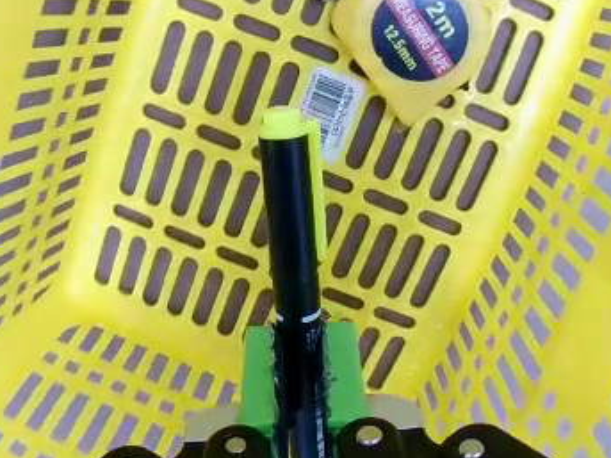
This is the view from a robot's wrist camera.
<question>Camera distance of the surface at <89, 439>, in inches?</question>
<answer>10.3 inches</answer>
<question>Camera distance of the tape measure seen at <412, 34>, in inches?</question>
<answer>9.8 inches</answer>
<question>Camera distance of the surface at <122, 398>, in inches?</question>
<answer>11.3 inches</answer>
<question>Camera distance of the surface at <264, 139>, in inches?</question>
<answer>4.9 inches</answer>
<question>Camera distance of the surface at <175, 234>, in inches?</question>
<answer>12.3 inches</answer>
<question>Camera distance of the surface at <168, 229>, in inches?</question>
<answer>12.3 inches</answer>
